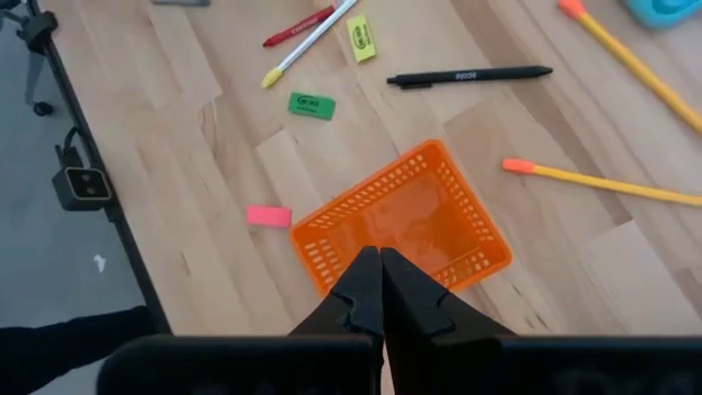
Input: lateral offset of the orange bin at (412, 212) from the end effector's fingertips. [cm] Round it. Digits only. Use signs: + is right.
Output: 5
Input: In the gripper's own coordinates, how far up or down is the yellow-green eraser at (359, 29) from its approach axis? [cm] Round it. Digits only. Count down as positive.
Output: -9
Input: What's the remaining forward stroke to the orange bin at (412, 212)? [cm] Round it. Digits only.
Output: 22
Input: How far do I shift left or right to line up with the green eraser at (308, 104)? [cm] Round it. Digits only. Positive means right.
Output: -5
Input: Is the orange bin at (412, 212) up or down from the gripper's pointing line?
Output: down
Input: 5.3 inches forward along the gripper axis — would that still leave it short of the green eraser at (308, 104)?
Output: yes
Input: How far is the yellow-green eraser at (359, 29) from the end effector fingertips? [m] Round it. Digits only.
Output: 0.31
